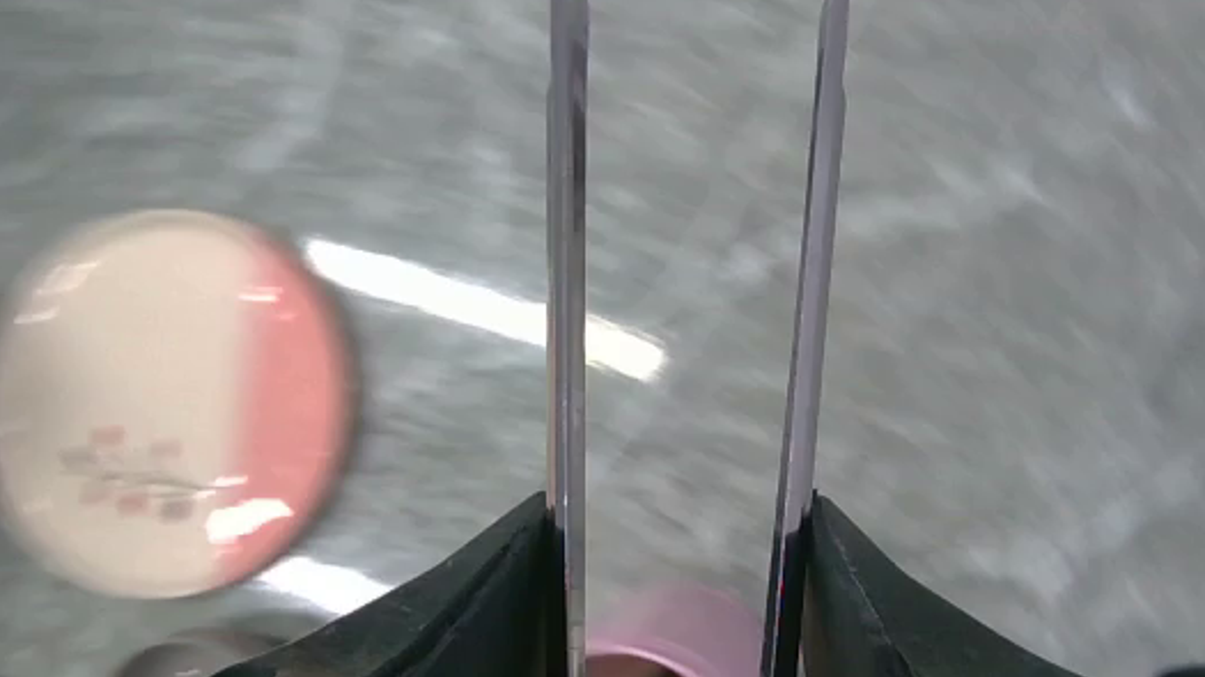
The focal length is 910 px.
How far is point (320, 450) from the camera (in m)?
0.47
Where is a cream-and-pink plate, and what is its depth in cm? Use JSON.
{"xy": [159, 382], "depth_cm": 48.9}
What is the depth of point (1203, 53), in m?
0.45
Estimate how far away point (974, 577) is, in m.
0.44
